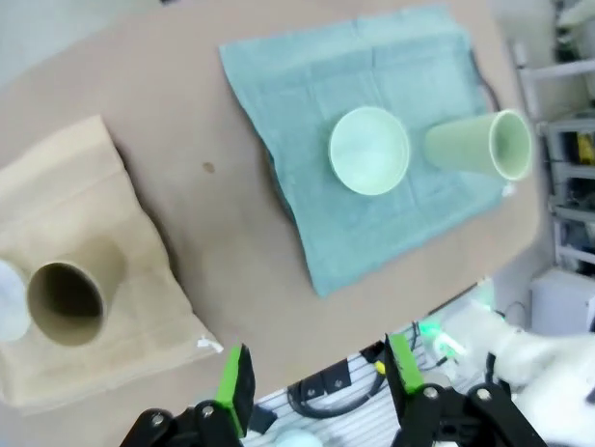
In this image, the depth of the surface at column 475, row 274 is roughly 586 mm.
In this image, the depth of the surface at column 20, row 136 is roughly 333 mm.
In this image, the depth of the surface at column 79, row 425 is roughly 419 mm.
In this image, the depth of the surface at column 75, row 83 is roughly 355 mm.
